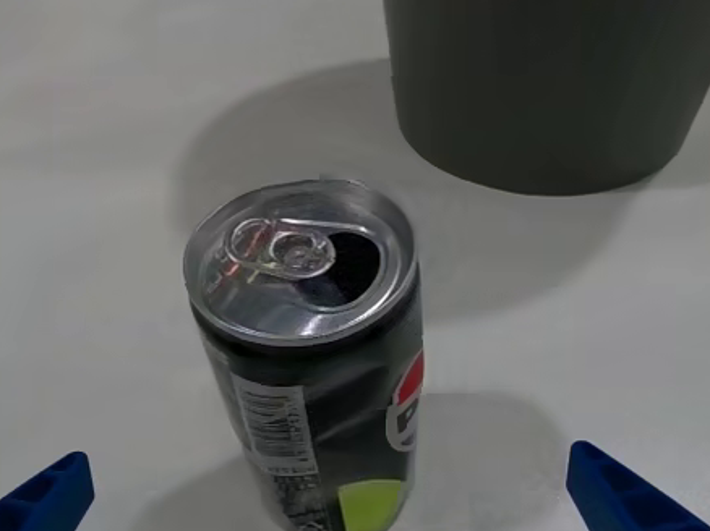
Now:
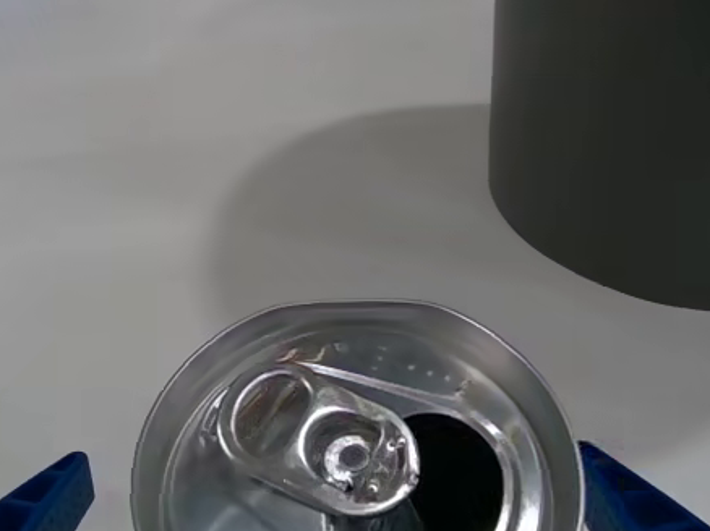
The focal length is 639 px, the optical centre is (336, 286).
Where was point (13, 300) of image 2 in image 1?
[29, 261]
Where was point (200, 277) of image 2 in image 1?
[176, 224]
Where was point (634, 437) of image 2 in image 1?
[512, 287]
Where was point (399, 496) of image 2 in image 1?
[326, 268]
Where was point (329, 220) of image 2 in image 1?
[273, 167]
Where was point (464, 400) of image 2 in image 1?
[357, 224]
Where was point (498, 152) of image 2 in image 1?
[398, 95]
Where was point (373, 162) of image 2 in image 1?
[302, 117]
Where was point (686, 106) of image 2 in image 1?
[516, 43]
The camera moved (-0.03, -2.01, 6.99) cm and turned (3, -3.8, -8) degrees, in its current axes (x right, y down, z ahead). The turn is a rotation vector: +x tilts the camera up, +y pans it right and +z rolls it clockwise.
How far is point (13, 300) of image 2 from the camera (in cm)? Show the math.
Same point in image 1: (29, 261)
Lens distortion: small
Corrected for the turn = (29, 261) rotated by (-3, 3.8, 8) degrees = (84, 256)
Disparity in x = 84 − 13 = 71 px
Pixels from centre = 84 − 336 = -252 px
Depth = (focal length × move right − pixels from centre × move ahead) ÷ disparity = (639 × (-0.03) − (-252) × 6.99) ÷ 71 = (-19.17 − (-1761.48)) ÷ 71 = 1742.31 ÷ 71 = 24.5 cm
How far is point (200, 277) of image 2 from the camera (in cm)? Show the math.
Same point in image 1: (176, 224)
Lens distortion: small
Corrected for the turn = (176, 224) rotated by (-3, 3.8, 8) degrees = (228, 240)
Disparity in y = 240 − 277 = -37 px
Pixels from centre = 240 − 286 = -46 px
Depth = (focal length × move down − pixels from centre × move ahead) ÷ disparity = (639 × (-2.01) − (-46) × 6.99) ÷ (-37) = (-1284.39 − (-321.54)) ÷ (-37) = -962.85 ÷ (-37) = 26.0 cm
